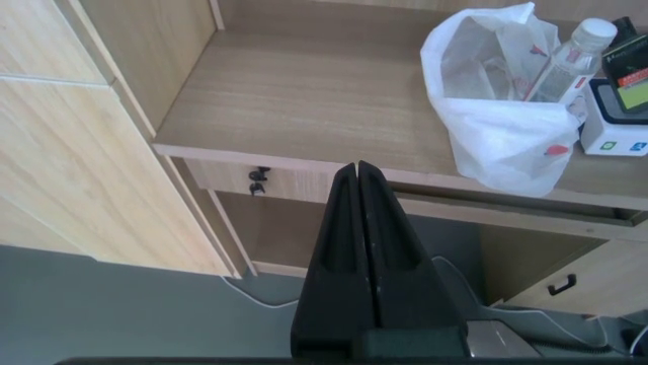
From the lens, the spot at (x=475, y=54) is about 62 centimetres away.
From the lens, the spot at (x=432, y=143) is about 53 centimetres away.
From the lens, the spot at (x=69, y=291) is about 106 centimetres away.
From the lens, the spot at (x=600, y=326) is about 101 centimetres away.
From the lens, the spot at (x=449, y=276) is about 110 centimetres away.
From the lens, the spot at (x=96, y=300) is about 105 centimetres away.
